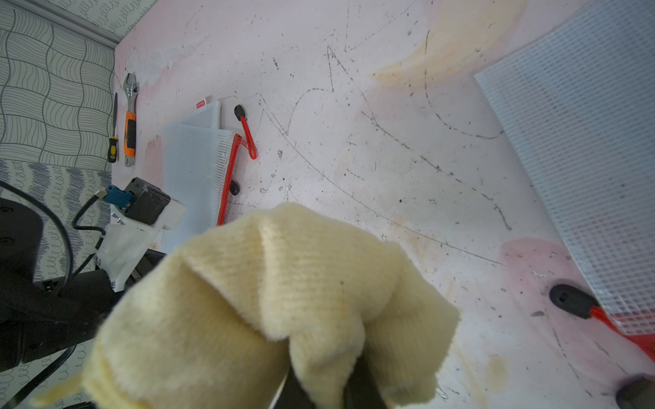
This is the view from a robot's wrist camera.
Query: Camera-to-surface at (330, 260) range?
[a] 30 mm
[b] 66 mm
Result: [b]
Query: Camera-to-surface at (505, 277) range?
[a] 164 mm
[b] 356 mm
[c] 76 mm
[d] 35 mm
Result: [a]
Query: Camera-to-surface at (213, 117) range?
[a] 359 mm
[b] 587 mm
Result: [a]
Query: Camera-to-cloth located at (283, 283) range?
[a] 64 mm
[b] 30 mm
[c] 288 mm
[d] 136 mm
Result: [a]
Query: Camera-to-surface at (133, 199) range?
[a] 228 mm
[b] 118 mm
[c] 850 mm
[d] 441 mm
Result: [a]
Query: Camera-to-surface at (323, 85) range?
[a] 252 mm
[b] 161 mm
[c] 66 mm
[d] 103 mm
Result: [a]
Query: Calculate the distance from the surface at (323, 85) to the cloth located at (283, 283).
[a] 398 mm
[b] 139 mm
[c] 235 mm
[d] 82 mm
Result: [c]
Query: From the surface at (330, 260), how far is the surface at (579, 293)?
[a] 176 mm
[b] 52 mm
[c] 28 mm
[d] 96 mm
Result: [a]
